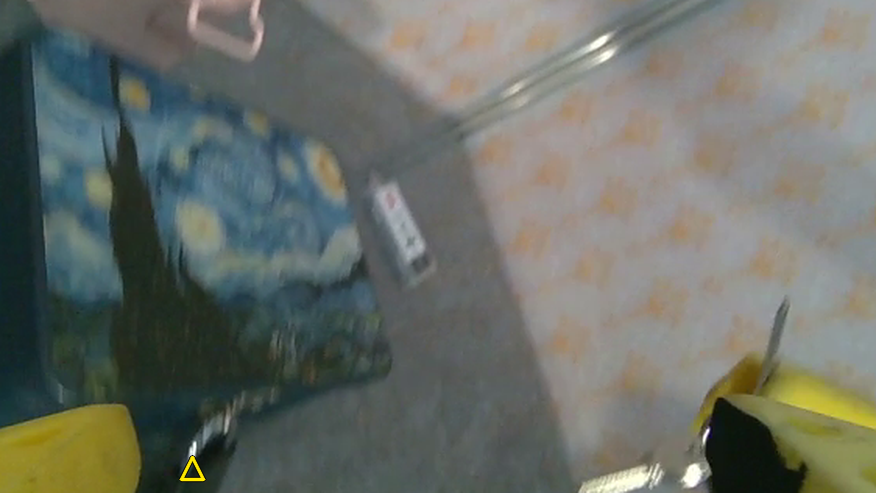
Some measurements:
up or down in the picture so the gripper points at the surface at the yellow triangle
Direction: down.
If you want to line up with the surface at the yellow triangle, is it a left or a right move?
It's left for the surface at the yellow triangle.
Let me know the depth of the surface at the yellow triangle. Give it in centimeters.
The depth is 22.9cm.
